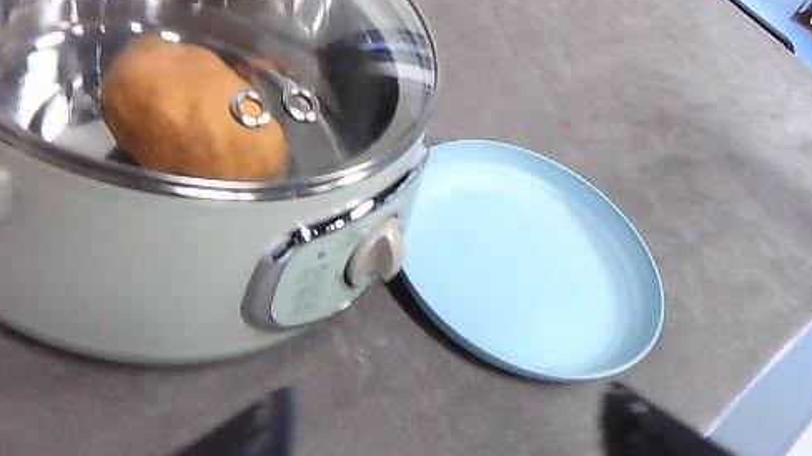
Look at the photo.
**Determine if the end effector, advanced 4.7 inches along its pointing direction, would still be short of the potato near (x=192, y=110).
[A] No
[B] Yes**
B

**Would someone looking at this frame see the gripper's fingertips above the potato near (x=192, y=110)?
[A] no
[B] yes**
A

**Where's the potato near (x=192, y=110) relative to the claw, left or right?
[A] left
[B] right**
A

